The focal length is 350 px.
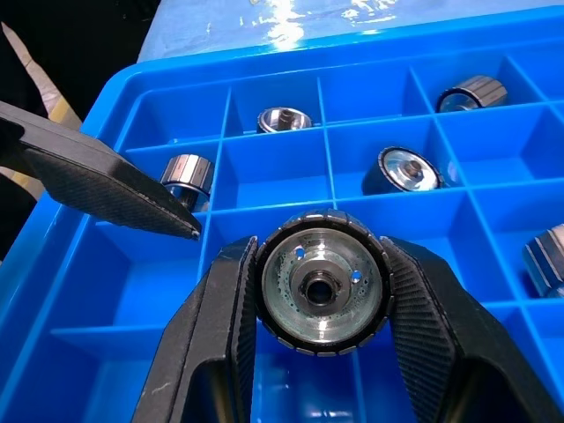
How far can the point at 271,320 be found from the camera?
0.10m

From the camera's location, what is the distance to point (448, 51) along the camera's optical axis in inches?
7.20

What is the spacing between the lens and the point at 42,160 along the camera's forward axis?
9.7 centimetres

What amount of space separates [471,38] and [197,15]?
0.31 meters

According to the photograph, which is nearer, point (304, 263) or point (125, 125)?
point (304, 263)

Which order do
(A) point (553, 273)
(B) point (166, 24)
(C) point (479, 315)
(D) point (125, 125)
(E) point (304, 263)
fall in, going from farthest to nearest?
(B) point (166, 24), (D) point (125, 125), (A) point (553, 273), (E) point (304, 263), (C) point (479, 315)

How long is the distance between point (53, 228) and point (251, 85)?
0.12 m

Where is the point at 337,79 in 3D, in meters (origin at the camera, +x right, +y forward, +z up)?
(0.034, 0.192, 0.073)

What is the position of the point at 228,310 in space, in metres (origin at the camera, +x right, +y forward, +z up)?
(-0.009, 0.068, -0.019)

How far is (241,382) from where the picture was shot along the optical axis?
0.212ft

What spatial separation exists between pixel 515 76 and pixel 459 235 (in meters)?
0.10

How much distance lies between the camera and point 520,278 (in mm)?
144

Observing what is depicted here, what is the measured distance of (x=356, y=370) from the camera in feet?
0.38

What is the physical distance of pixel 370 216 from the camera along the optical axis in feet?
0.49

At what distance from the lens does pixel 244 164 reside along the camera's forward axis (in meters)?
0.18

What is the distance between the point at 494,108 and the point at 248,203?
0.418ft

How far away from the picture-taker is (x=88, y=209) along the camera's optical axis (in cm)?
10.7

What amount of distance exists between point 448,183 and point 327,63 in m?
0.09

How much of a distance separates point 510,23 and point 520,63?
26mm

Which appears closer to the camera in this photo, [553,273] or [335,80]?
[553,273]

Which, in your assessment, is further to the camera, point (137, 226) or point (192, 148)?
point (192, 148)

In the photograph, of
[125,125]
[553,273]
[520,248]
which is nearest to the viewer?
[553,273]

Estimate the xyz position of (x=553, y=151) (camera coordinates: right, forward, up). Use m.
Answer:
(0.129, 0.160, 0.028)
